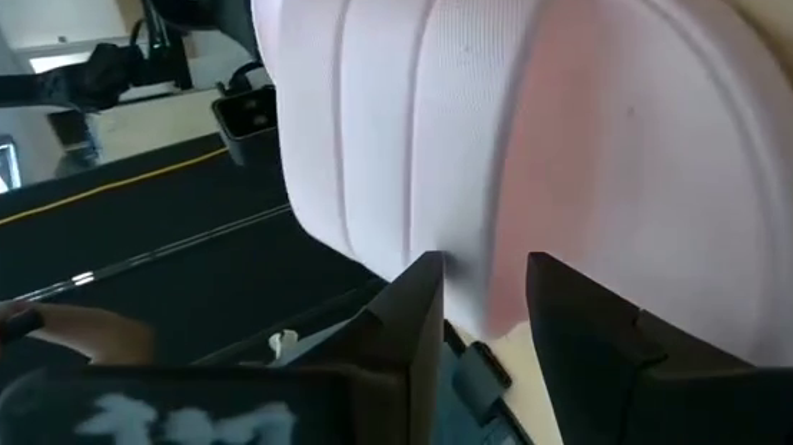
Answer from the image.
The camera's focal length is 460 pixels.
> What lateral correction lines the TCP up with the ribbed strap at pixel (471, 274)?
Left by 0.3 cm
